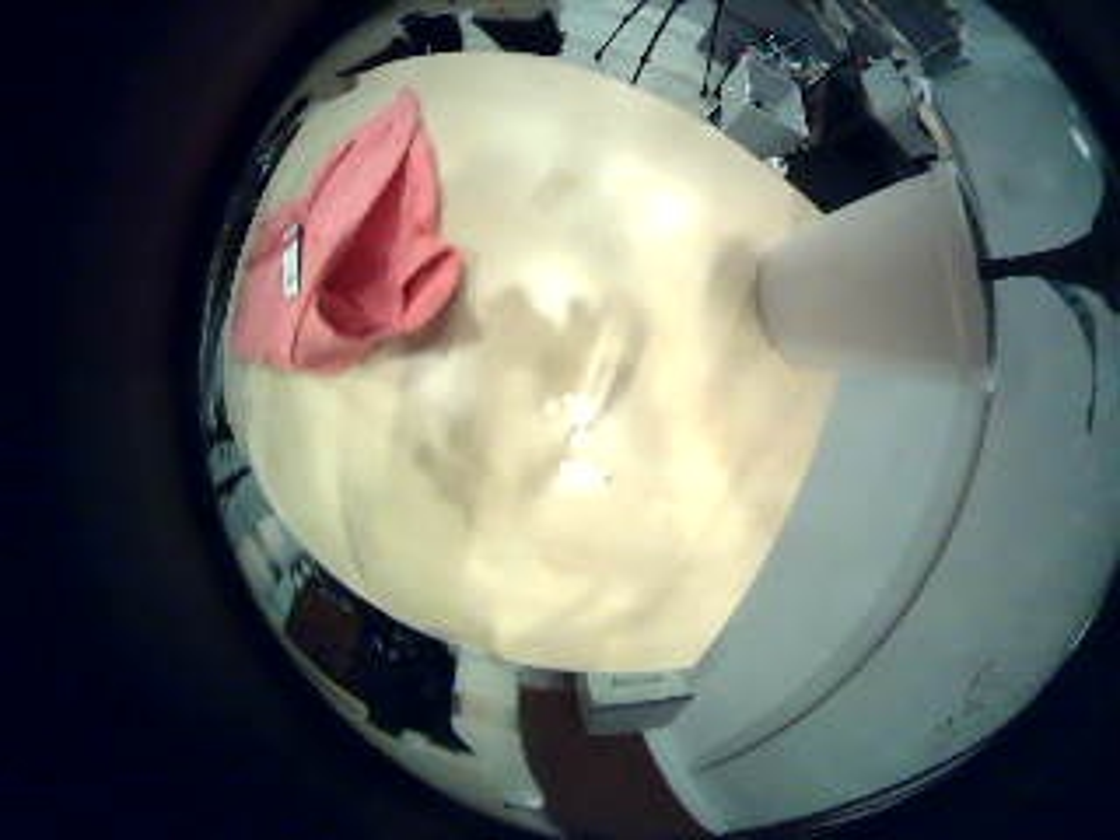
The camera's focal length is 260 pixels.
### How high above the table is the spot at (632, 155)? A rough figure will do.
0.00m

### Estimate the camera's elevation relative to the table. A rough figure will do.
0.24m

